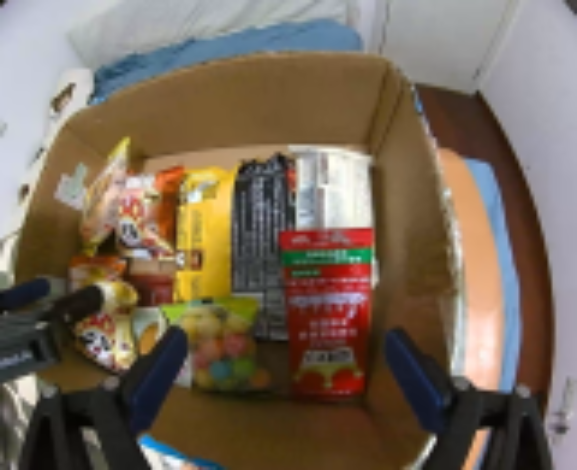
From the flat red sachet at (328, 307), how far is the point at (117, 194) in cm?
about 21.4 centimetres
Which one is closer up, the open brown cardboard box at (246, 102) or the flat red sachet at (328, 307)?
the flat red sachet
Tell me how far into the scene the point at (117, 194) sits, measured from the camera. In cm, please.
about 20.1 centimetres
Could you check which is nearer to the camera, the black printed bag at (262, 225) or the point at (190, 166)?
the black printed bag at (262, 225)
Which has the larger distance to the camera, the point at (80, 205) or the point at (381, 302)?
the point at (80, 205)
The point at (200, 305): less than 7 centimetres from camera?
nope
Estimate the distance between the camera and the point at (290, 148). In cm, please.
about 20.2 centimetres
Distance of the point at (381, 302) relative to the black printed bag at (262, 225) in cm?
about 10.2 centimetres
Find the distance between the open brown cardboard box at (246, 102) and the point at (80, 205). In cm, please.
about 20.8 centimetres
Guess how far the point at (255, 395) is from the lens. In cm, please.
about 16.6 centimetres
